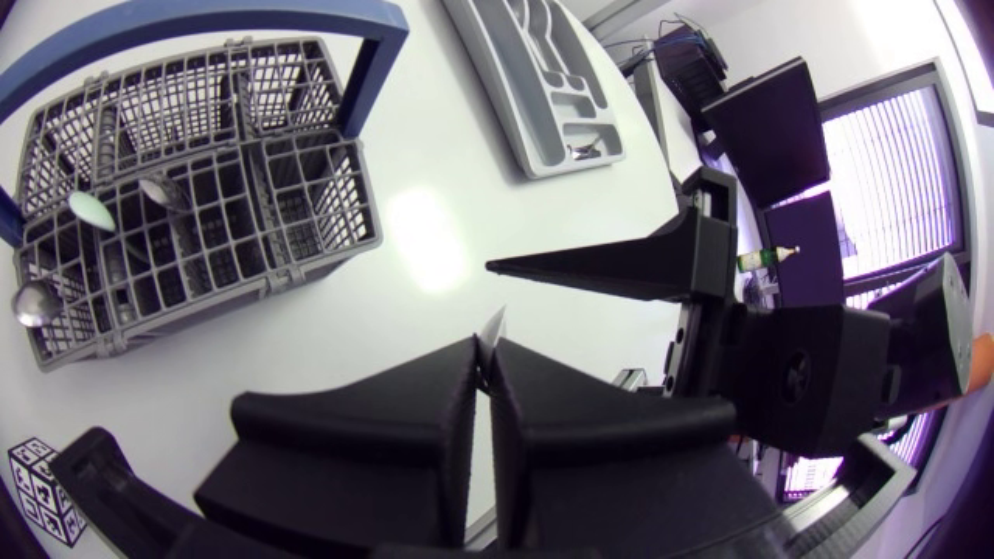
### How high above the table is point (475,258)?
It's 0 mm up.

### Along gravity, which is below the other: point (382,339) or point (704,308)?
It's point (382,339).

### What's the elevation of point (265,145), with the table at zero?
Its height is 120 mm.

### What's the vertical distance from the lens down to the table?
The camera is at 293 mm.

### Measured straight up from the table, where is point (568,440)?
It's 266 mm up.

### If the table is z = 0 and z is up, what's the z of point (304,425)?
Its height is 247 mm.

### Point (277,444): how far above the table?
It's 241 mm up.

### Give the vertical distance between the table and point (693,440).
It's 276 mm up.

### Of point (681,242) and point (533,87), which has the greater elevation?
It's point (681,242).

